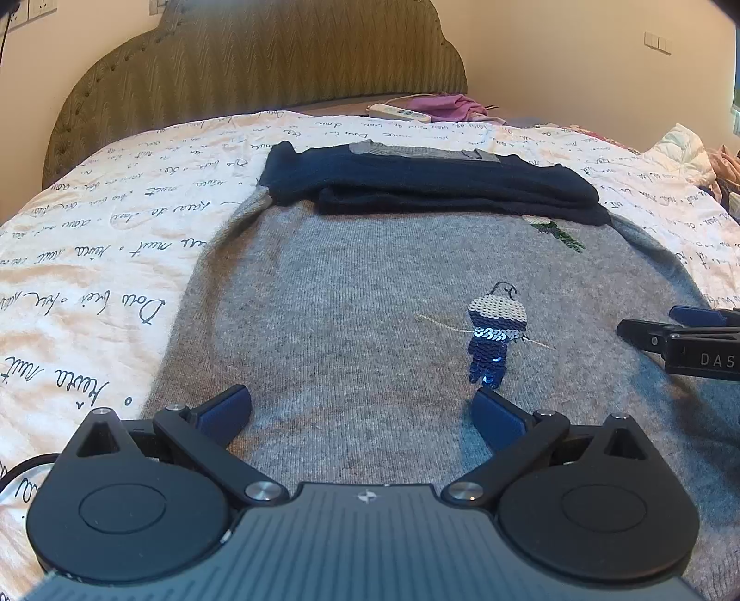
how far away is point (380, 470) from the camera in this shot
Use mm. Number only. 113
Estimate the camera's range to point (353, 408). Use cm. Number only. 13.3
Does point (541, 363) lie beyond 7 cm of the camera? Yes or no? yes
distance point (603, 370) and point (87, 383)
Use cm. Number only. 26.5
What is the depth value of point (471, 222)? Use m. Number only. 0.260
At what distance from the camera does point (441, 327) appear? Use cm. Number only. 17.0
